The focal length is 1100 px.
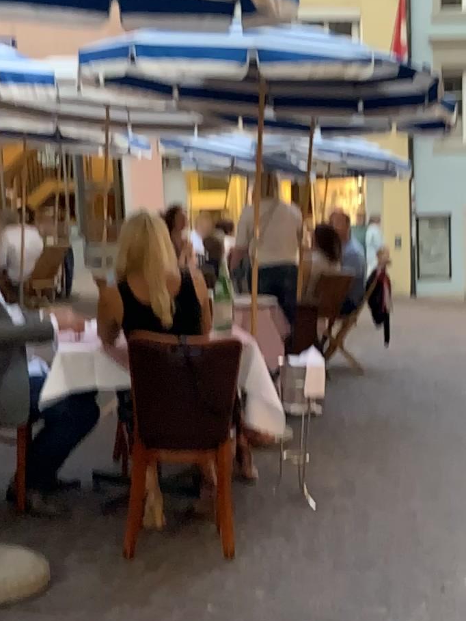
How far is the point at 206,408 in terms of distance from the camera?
412 cm

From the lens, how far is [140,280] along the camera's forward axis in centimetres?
421

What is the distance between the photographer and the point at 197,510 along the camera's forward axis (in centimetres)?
448

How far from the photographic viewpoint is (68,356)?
4517mm

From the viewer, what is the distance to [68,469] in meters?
4.66
